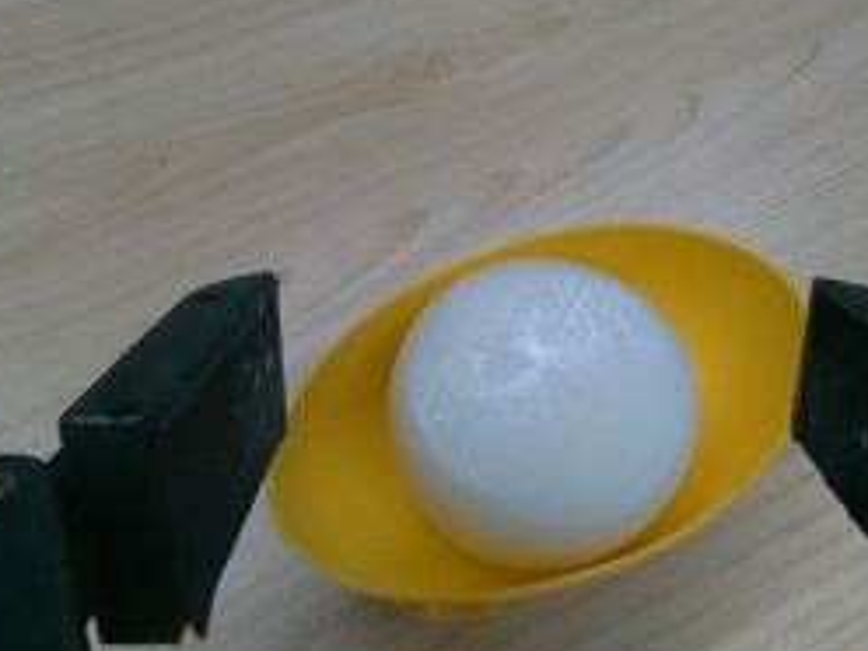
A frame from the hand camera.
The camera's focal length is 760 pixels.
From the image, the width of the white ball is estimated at 0.063 metres.
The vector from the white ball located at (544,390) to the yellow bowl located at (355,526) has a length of 0.052 metres.
